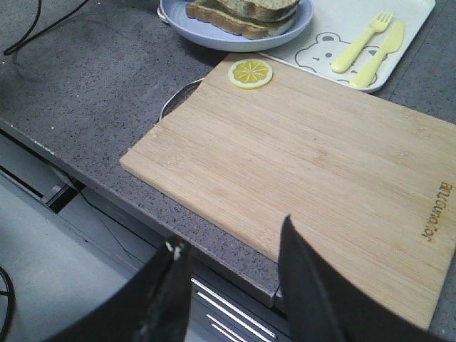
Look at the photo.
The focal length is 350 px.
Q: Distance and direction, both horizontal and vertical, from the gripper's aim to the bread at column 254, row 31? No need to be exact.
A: Shift it 1 in to the right and 3 in up.
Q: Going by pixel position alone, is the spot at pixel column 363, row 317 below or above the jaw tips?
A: In the 2D image, the spot at pixel column 363, row 317 is below the jaw tips.
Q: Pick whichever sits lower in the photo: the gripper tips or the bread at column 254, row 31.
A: The gripper tips are lower in the photo.
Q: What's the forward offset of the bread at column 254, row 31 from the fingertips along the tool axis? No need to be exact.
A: 17 in ahead.
